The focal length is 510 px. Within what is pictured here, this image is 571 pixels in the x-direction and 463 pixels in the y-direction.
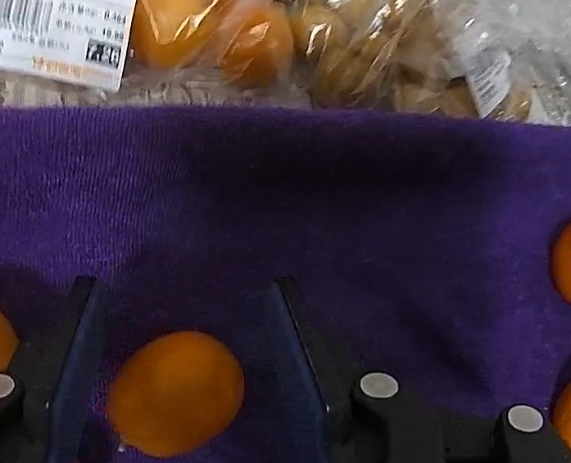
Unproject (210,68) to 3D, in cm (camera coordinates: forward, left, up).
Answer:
(16.8, 2.5, 5.7)

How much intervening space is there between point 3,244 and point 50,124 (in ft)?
0.123

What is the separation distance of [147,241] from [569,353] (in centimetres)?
18.6

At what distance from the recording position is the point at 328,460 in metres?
0.074

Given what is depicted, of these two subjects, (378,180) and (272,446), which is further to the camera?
(378,180)

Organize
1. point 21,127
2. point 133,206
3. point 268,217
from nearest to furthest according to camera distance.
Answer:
point 21,127 → point 133,206 → point 268,217

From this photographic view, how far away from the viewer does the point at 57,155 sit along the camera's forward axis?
0.394ft

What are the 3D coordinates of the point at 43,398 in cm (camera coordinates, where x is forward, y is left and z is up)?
(7.1, 3.7, -2.8)

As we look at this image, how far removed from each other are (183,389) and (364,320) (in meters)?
0.075

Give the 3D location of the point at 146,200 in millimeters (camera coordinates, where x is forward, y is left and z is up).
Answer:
(139, 39, 9)

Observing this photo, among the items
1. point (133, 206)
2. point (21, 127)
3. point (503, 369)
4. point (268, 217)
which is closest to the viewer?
point (21, 127)

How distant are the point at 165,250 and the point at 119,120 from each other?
0.042 meters

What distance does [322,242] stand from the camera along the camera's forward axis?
169mm

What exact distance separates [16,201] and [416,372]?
139mm

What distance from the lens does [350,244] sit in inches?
6.80

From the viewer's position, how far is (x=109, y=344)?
0.136m

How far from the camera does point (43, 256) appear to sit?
130mm

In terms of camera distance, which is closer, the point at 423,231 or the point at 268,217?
the point at 268,217

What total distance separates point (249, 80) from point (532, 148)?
4.58 inches

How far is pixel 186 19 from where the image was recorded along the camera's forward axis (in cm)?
15.0

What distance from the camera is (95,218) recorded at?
135mm

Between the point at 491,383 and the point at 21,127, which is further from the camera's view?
the point at 491,383

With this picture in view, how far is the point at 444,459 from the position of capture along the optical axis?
0.224ft
